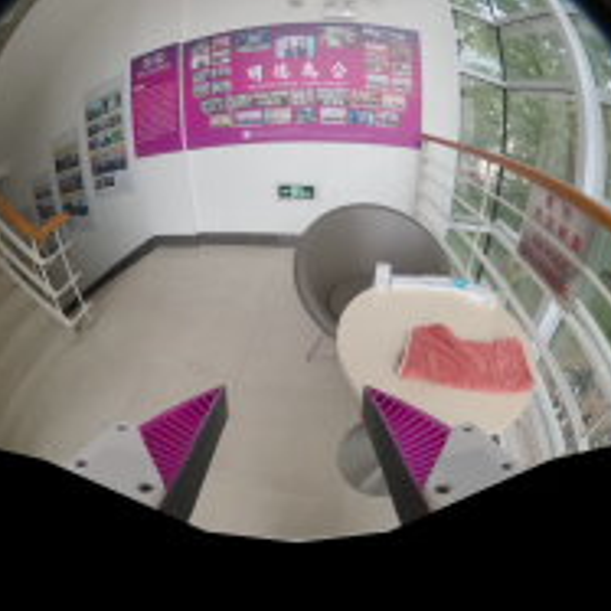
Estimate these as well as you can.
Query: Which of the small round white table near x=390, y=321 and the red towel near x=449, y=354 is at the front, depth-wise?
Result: red towel
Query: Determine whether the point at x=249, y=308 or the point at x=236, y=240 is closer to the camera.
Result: point at x=249, y=308
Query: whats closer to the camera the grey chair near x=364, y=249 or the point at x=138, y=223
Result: grey chair near x=364, y=249
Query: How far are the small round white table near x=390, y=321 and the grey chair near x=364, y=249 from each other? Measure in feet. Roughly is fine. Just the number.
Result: 3
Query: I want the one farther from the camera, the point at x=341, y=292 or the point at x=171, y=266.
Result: point at x=171, y=266
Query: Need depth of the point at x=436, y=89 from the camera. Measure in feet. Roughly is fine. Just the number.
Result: 6
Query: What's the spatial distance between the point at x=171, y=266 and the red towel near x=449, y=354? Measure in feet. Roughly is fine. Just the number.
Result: 9
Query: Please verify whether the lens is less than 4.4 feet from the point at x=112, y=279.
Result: no
